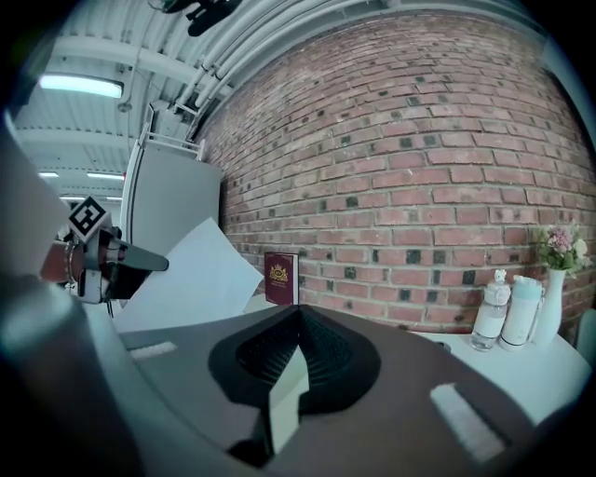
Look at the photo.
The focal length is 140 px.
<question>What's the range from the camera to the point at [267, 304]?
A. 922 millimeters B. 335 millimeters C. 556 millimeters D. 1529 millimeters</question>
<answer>C</answer>
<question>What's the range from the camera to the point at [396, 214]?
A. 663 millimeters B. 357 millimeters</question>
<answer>B</answer>
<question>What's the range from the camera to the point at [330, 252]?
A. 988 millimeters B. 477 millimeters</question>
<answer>B</answer>
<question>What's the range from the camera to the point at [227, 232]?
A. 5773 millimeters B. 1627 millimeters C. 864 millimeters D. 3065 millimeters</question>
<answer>C</answer>
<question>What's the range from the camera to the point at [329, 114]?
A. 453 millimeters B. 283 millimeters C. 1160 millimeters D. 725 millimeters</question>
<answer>A</answer>
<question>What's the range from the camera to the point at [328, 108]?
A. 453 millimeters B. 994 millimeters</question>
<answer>A</answer>
